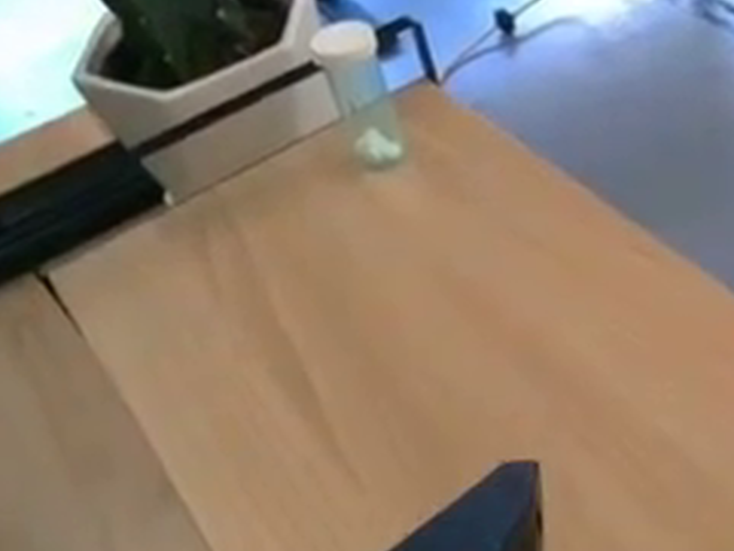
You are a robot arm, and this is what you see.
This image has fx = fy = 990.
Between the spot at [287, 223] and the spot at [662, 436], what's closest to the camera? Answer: the spot at [662, 436]
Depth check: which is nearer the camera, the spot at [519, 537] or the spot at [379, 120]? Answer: the spot at [519, 537]
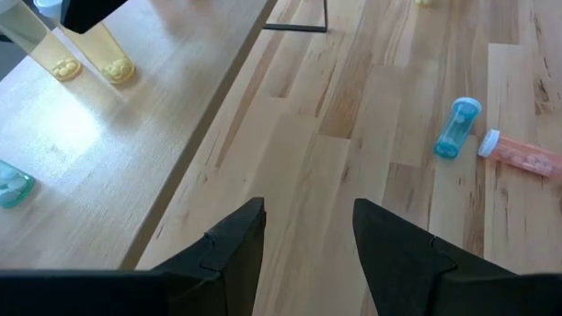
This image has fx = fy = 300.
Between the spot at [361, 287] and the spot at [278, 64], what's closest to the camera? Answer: the spot at [361, 287]
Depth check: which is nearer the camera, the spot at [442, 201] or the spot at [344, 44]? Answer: the spot at [442, 201]
